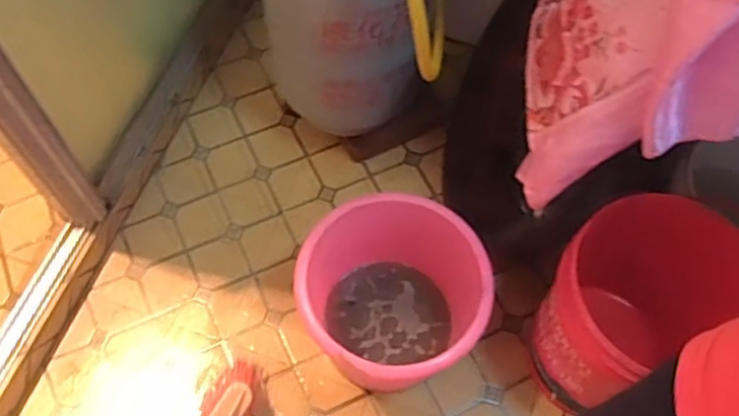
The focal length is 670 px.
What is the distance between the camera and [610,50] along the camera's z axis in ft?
2.812

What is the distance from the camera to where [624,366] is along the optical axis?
37.30 inches

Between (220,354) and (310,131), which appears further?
(310,131)

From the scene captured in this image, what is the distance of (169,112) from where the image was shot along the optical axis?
1.531m

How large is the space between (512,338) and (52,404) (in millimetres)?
899

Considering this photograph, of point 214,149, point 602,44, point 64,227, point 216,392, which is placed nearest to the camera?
point 602,44

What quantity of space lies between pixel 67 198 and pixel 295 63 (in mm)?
480

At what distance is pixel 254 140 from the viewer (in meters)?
1.551

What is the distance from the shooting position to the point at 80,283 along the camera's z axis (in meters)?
1.352

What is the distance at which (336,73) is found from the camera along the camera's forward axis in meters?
1.228

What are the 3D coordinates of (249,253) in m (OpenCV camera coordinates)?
(-0.255, 0.096, 1.421)

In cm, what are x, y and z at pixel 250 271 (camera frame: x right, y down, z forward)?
(-25.0, 13.3, 140.1)

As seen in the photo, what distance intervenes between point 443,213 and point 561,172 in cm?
23.4

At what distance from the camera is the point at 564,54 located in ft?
3.057

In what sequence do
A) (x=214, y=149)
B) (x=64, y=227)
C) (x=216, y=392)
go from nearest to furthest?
(x=216, y=392) → (x=64, y=227) → (x=214, y=149)

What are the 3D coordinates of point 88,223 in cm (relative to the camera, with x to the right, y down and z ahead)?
(-56.0, 3.1, 133.6)

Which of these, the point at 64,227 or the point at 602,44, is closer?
the point at 602,44

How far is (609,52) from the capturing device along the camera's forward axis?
0.859m

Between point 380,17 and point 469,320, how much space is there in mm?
539

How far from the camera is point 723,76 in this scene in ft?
2.571

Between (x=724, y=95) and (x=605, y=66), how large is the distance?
14.4 centimetres

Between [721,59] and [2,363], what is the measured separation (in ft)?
4.209

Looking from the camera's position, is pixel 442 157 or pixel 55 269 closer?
pixel 55 269
